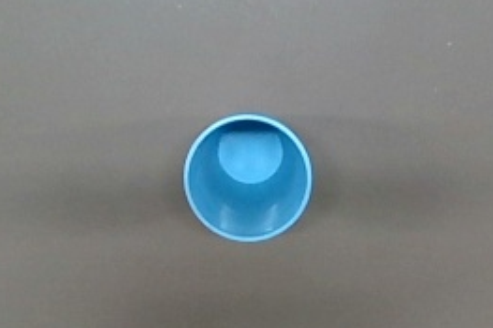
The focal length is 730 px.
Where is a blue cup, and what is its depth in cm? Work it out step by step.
Position in the image: (248, 167)
Opposite edges: (184, 178), (312, 178)
Apparent size = 312 - 184 = 128 px
Actual size ≈ 8.6 cm
Depth = focal length * actual size / apparent size = 730 * 8.6 / 128 = 49.0 cm
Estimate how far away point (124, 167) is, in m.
0.547
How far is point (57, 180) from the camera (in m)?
0.548
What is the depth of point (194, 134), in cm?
54.2
